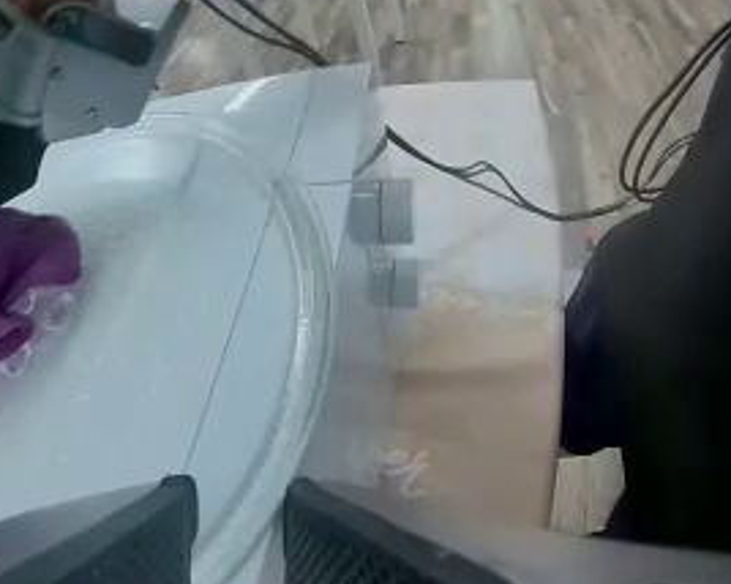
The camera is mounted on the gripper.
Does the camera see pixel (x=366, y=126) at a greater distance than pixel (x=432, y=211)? nope
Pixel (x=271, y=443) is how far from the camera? 12.0 centimetres
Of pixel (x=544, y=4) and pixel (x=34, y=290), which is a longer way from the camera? pixel (x=544, y=4)
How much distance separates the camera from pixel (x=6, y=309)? 12.2 centimetres
